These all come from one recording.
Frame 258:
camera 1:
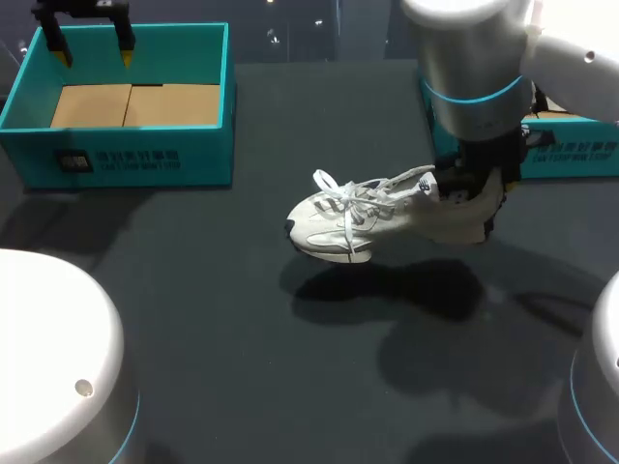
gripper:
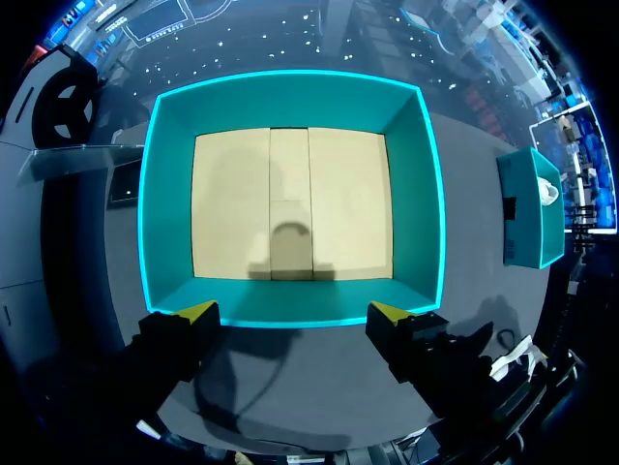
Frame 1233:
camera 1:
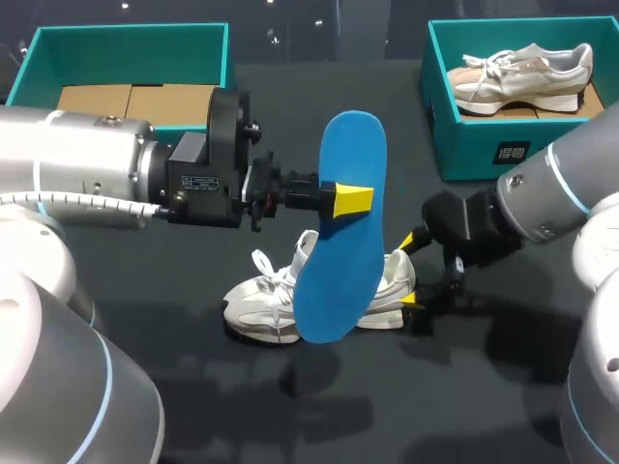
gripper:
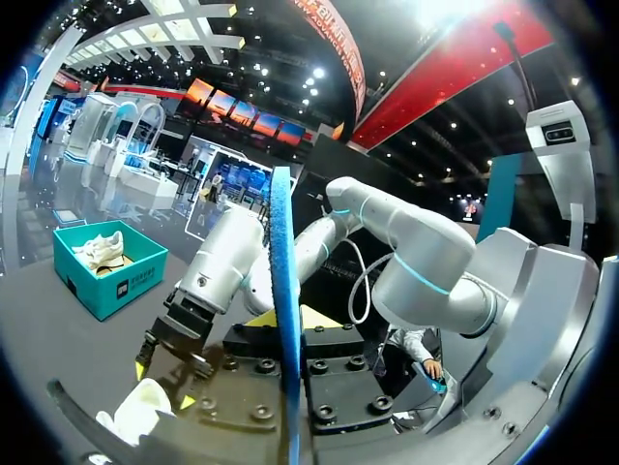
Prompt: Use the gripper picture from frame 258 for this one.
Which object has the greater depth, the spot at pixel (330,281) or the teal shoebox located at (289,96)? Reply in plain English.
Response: My answer is the spot at pixel (330,281).

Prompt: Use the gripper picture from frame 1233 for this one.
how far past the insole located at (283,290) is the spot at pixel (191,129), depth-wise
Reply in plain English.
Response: Around 4992 mm, I think.

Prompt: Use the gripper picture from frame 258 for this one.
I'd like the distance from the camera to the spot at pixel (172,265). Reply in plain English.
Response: I'd estimate 261 mm.

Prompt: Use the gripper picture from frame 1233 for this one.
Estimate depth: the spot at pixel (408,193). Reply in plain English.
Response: 2396 mm.

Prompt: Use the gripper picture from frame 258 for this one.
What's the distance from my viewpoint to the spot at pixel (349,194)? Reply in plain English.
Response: Somewhere near 332 mm.

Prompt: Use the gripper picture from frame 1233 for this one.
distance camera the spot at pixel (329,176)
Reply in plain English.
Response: Roughly 2266 mm from the viewpoint.

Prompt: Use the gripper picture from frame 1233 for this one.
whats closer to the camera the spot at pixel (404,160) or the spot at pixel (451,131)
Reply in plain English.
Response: The spot at pixel (451,131) is closer to the camera.

